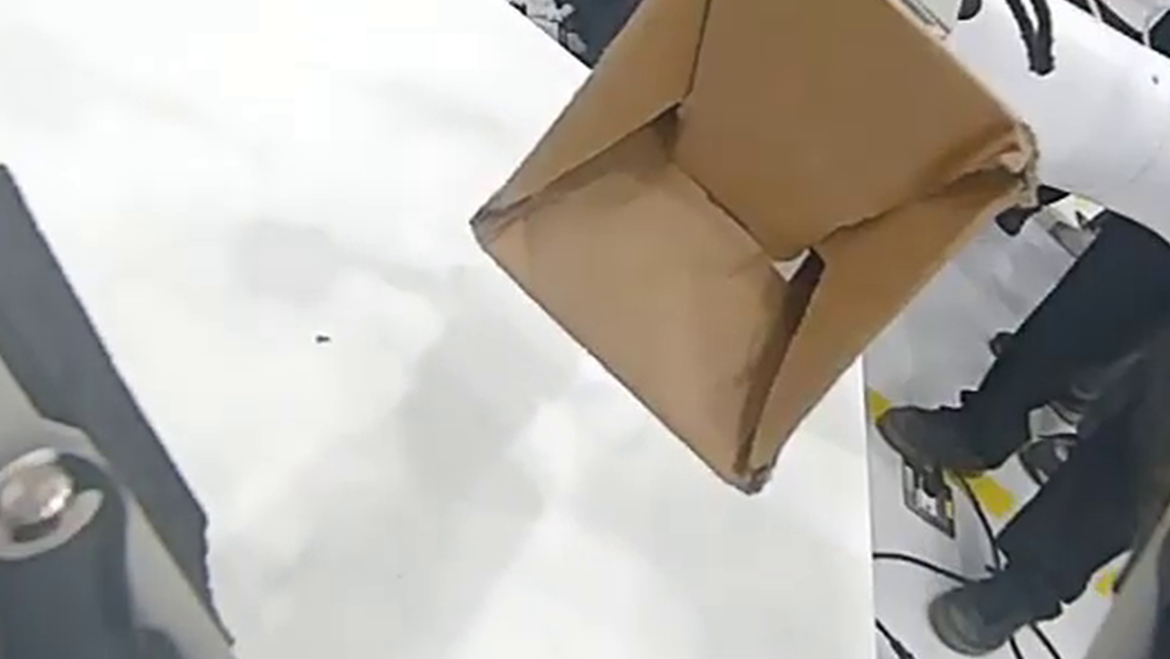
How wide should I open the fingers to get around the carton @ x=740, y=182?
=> 3.4 inches.
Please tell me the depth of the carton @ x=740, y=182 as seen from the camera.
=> 8.6 inches.
